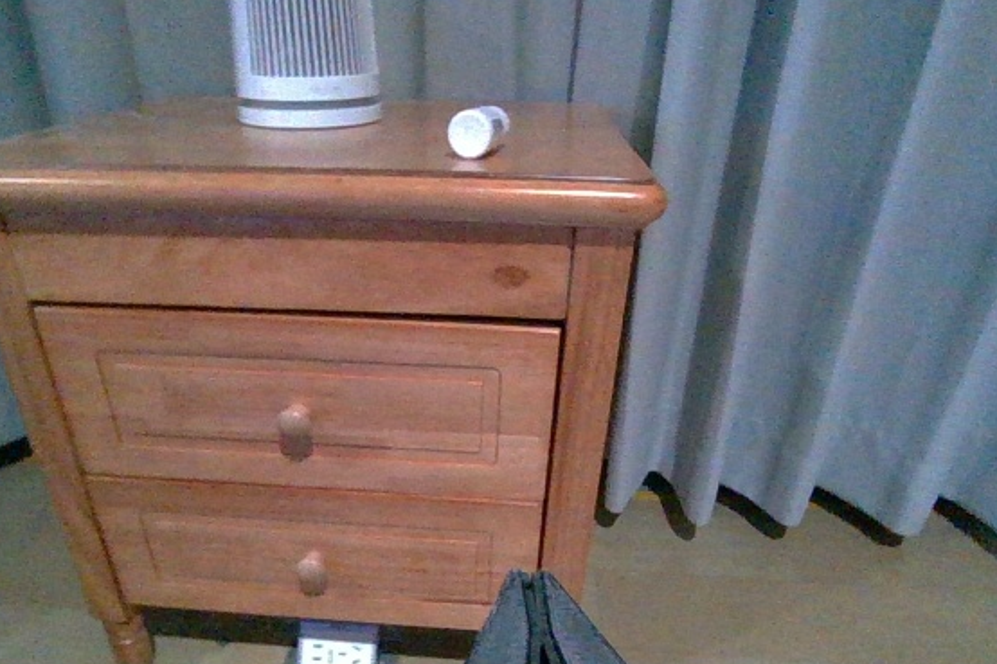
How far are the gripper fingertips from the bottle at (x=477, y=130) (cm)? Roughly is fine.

43

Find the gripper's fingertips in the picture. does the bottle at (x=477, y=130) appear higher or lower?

higher

